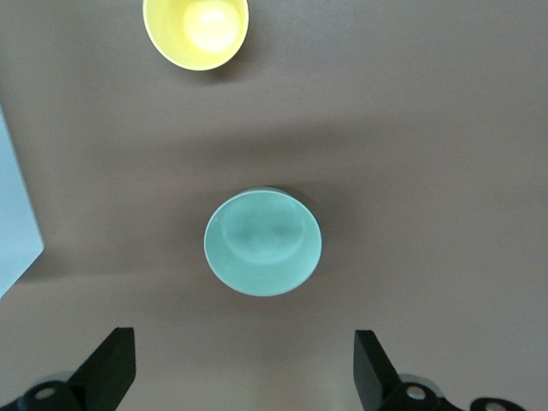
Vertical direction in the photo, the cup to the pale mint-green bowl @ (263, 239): down.
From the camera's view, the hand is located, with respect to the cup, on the right.
